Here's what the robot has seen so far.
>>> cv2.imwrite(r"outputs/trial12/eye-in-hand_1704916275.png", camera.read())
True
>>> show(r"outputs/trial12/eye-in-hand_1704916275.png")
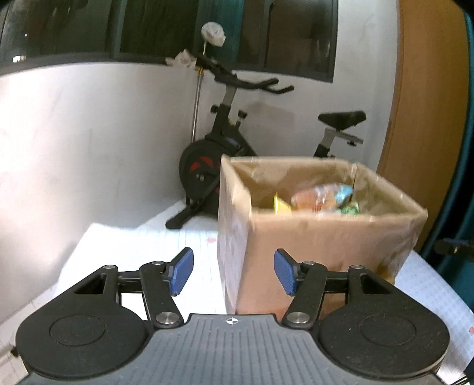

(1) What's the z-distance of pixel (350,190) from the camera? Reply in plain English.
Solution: The scene depth at pixel (350,190) is 393 mm.
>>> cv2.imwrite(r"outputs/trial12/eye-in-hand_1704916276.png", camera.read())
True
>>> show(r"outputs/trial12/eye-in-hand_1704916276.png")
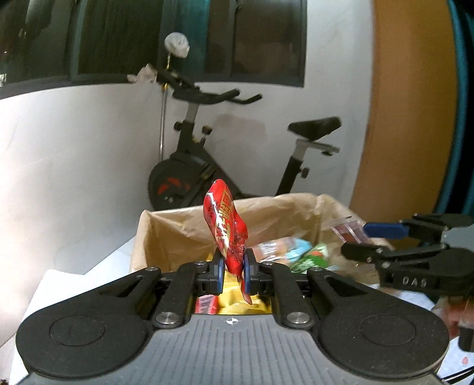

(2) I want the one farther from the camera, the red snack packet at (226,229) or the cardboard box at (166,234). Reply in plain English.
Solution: In this photo, of the red snack packet at (226,229) and the cardboard box at (166,234), the more distant one is the cardboard box.
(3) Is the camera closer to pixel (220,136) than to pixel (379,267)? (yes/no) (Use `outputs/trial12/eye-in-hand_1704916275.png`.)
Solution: No.
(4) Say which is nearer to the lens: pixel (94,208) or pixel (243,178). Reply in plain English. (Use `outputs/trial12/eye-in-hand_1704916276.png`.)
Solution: Of the two, pixel (94,208) and pixel (243,178), the one nearest the camera is pixel (94,208).
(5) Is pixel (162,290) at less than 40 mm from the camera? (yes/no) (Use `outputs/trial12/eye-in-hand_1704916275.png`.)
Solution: No.
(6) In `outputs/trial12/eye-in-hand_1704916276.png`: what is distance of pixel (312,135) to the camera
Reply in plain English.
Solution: Pixel (312,135) lies at roughly 889 mm from the camera.
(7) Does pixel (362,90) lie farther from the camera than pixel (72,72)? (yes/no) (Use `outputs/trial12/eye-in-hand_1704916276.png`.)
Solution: Yes.
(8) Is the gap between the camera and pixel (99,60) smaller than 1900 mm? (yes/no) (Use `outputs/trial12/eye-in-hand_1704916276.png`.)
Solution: Yes.
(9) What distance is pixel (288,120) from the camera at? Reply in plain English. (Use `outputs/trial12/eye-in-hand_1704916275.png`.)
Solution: The distance from the camera to pixel (288,120) is 1337 mm.
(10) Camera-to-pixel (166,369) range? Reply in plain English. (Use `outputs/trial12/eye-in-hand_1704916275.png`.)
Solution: Measured from the camera, pixel (166,369) is 38 mm away.
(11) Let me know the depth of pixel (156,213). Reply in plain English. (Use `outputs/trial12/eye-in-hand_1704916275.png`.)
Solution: The distance between the camera and pixel (156,213) comes out to 1391 mm.
